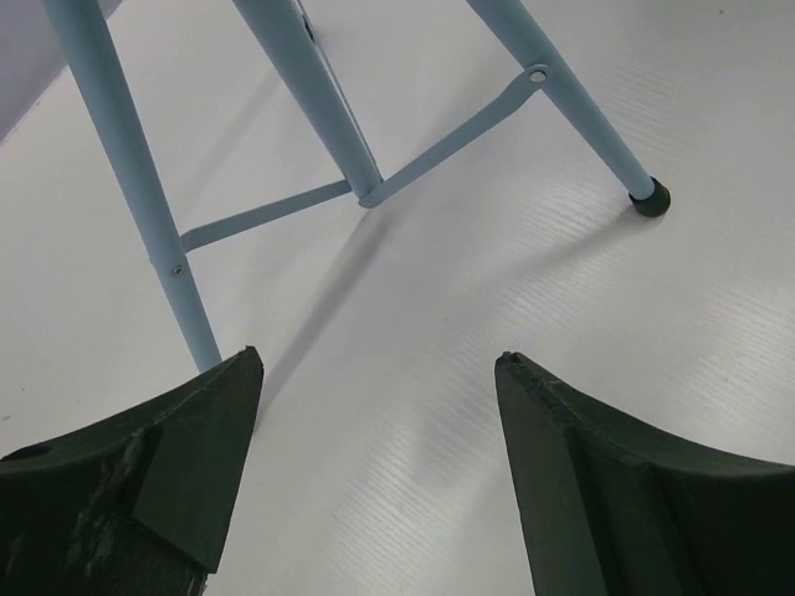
Give the straight-line distance between the leg located at (78, 21) and the tool tip. (Unit: m)
Answer: 0.127 metres
